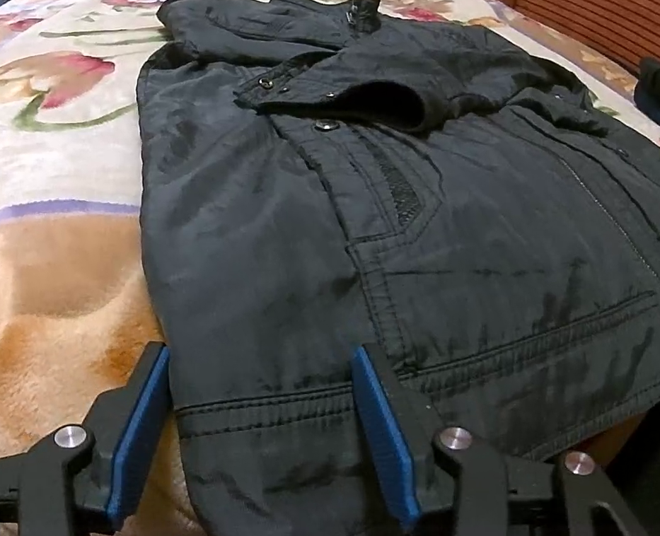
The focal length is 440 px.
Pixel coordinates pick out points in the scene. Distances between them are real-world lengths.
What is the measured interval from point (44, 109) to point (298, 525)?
30.4cm

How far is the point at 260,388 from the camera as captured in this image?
0.358 feet

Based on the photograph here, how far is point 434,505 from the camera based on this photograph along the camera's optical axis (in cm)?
6.7

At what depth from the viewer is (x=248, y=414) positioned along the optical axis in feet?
0.34

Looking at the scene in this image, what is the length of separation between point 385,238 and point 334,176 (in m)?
0.04

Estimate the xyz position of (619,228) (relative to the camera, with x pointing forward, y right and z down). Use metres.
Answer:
(0.204, 0.162, -0.019)

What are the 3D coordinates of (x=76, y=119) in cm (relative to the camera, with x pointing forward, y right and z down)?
(24.1, -16.4, -9.9)

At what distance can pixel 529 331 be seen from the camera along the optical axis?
145 millimetres

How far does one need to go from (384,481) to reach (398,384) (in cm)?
2.5

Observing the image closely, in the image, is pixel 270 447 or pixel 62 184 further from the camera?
pixel 62 184

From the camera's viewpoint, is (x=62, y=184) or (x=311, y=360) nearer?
(x=311, y=360)

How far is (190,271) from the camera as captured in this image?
4.99 inches

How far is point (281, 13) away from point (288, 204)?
0.41 meters

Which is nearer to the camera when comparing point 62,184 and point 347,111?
point 62,184

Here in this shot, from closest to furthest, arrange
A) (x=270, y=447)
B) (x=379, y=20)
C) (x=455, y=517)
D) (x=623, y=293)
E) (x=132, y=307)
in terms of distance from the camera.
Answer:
(x=455, y=517), (x=270, y=447), (x=132, y=307), (x=623, y=293), (x=379, y=20)

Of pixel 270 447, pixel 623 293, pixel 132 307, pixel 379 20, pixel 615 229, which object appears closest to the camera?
pixel 270 447

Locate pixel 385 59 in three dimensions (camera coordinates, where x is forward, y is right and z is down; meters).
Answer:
(0.326, 0.050, -0.167)

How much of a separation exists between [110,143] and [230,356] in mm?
171

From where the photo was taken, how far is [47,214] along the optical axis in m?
0.15

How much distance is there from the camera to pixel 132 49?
364 millimetres

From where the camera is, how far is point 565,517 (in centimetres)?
5.9

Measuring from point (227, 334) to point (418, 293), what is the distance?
62mm

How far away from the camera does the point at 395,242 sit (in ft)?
0.50
